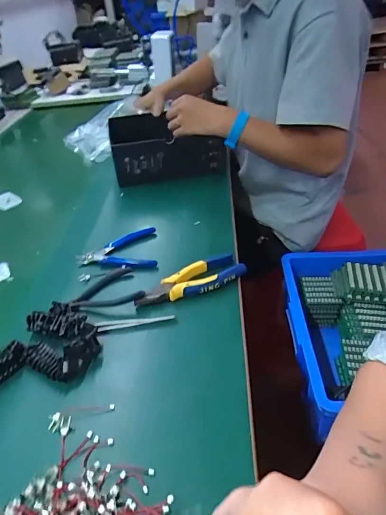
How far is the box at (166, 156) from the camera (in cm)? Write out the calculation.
Opposite edges: (112, 157), (223, 140)
Physical size across the line of sight ≈ 25.3 cm
Apparent size = sqrt((223 - 112)^2 + (157 - 140)^2) = 112 px
Focal length ≈ 370 px
Distance from the camera = focal length * physical size / apparent size = 370 * 25.3 / 112 = 83.6 cm
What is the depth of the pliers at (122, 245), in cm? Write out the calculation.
Opposite edges: (79, 263), (156, 261)
Physical size across the line of sight ≈ 12.3 cm
Apparent size = sqrt((156 - 79)^2 + (263 - 261)^2) = 77 px
Distance from the camera = focal length * physical size / apparent size = 370 * 12.3 / 77 = 59.1 cm
